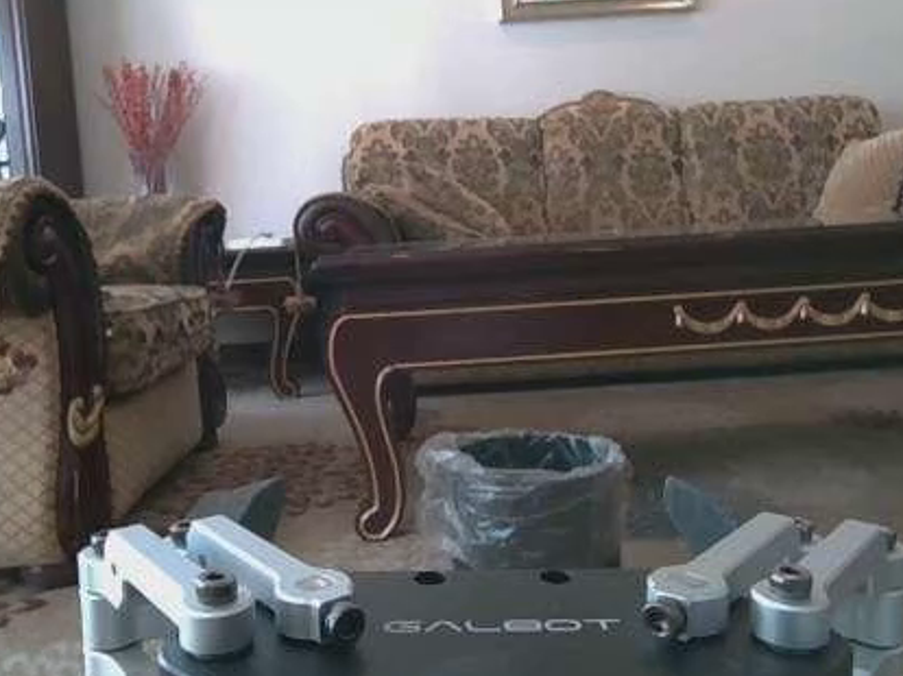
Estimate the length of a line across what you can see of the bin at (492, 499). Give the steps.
Actual span ≈ 24.5 cm
Opposite edges: (417, 499), (624, 499)
Apparent span = 624 - 417 = 207 px
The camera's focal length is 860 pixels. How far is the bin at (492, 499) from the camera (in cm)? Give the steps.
Depth = focal length * actual span / apparent span = 860 * 24.5 / 207 = 101.8 cm
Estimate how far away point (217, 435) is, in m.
2.367
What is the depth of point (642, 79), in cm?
350.6
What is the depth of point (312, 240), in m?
2.644
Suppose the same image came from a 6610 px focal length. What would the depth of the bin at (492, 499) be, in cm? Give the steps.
Depth = focal length * actual span / apparent span = 6610 * 24.5 / 207 = 782.3 cm
